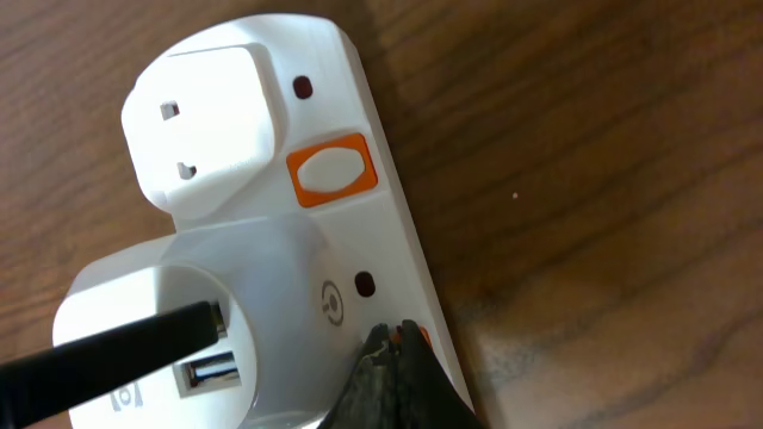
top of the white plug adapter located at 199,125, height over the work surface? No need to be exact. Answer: It reaches 31 millimetres.
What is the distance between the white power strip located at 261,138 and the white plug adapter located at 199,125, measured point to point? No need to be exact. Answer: 20 millimetres or so.
